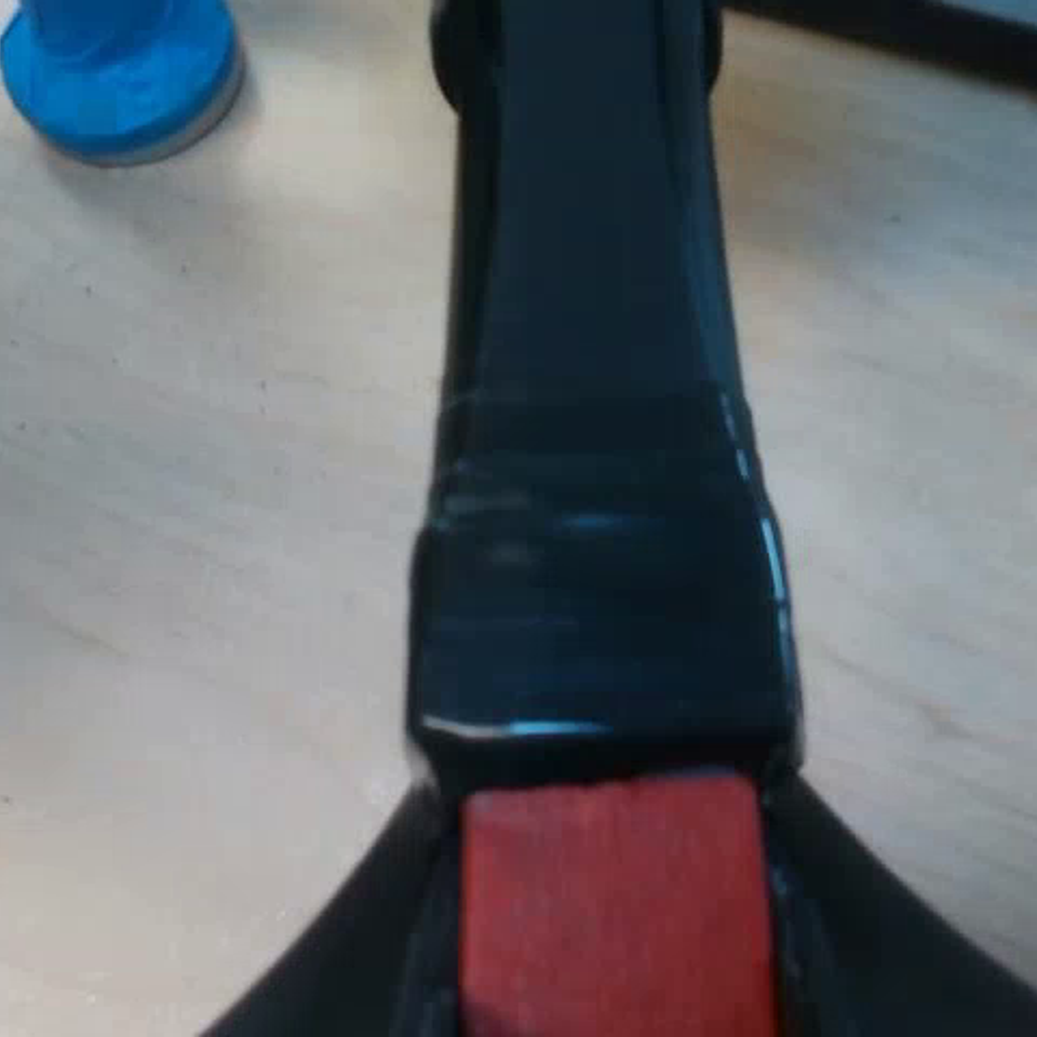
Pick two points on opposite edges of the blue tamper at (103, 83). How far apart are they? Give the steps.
Physical size ≈ 4.9 cm
Endpoints: (3, 83), (240, 83)
Size in the image = 240 - 3 = 237 px
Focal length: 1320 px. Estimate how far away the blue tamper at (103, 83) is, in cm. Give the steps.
Depth = focal length · physical size / size in the image = 1320 · 4.9 / 237 = 27.3 cm
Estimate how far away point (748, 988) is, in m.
0.08
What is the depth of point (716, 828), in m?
0.09
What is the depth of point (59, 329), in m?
0.28
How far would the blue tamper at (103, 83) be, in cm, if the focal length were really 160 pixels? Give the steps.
Depth = focal length · physical size / size in the image = 160 · 4.9 / 237 = 3.3 cm
